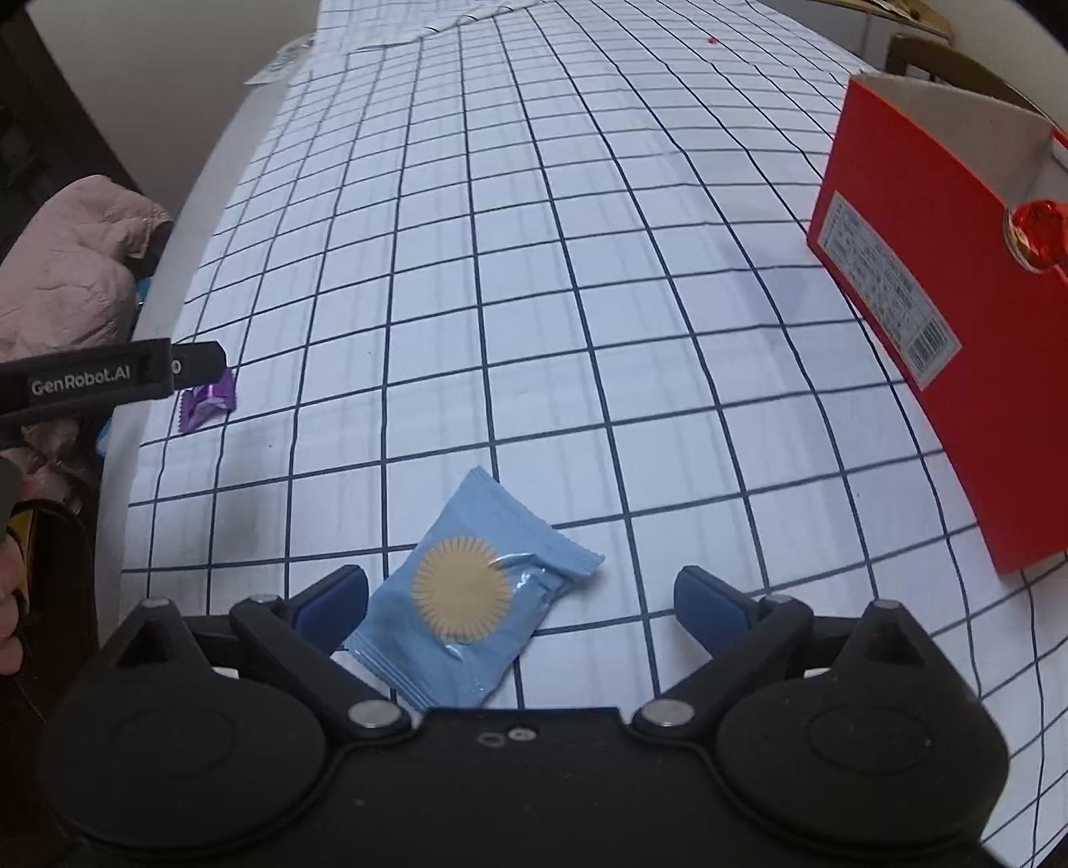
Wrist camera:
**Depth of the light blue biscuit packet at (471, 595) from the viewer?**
16.1 cm

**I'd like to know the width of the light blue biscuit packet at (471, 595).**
5.2 cm

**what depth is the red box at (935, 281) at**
14.5 cm

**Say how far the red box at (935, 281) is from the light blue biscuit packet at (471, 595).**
22.5 cm

